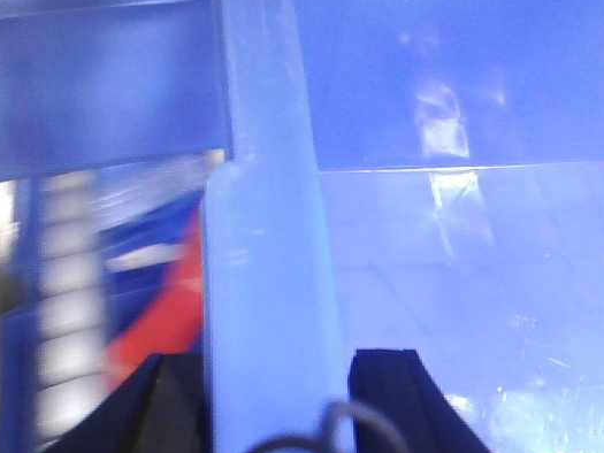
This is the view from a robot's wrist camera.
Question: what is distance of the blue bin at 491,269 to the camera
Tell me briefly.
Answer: Its depth is about 0.306 m.

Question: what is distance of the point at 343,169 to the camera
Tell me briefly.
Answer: Its depth is about 0.316 m.

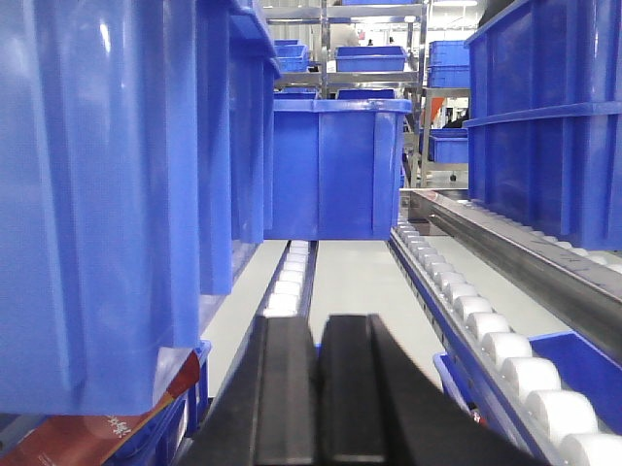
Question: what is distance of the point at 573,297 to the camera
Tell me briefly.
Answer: Its depth is about 0.421 m.

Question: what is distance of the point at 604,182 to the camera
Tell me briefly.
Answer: Its depth is about 0.568 m.

